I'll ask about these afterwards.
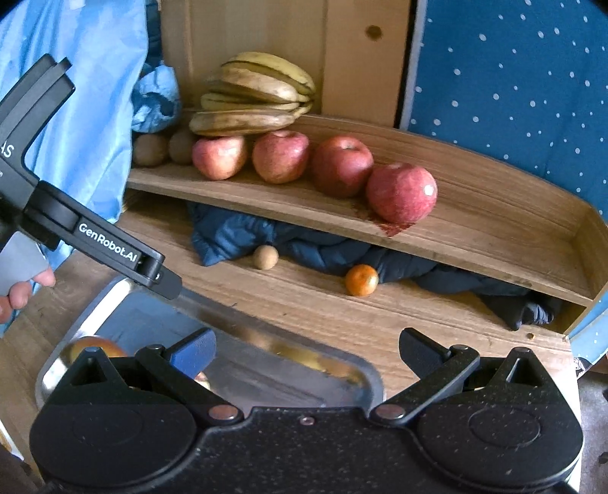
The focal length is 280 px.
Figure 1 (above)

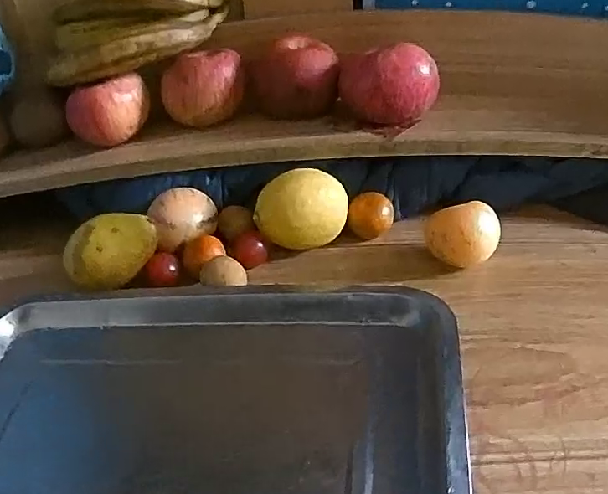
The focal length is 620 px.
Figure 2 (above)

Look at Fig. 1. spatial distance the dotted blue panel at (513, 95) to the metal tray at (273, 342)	36 centimeters.
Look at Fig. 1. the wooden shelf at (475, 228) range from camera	28 centimeters.
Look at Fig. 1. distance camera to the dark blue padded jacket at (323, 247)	32 centimeters.
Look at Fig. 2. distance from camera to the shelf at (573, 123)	43 centimeters.
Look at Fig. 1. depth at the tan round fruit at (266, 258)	31 centimeters.
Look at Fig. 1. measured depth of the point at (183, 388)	6 centimeters.
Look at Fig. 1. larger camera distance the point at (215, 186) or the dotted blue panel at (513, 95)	The point at (215, 186).
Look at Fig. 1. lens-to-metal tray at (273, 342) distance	26 centimeters.
